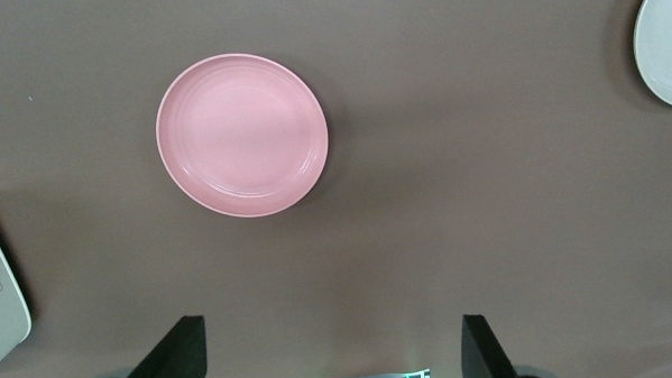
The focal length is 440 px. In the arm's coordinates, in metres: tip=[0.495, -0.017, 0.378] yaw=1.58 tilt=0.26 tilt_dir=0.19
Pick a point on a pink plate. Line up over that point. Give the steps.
Pink plate: pixel (241, 136)
Going straight down, the gripper lands at: (338, 103)
Error right in the picture ~ -0.118 m
Error up in the picture ~ -0.036 m
Picture right, in the arm's axes = (cos(yaw), sin(yaw)) = (cos(1.58), sin(1.58)) = (-0.009, 1.000)
Picture up, in the arm's axes = (-sin(yaw), cos(yaw)) = (-1.000, -0.009)
Move = error right * picture right + error up * picture up = -0.118 * (-0.009, 1.000) + (-0.036) * (-1.000, -0.009) = (0.037, -0.118) m
Goal = tip + move = (0.495, -0.017) + (0.037, -0.118) = (0.532, -0.135) m
Length of the move = sqrt(0.037**2 + (-0.118)**2) = 0.124 m
Lined up before the move (within 0.02 m)? 0.124 >= 0.02, so no
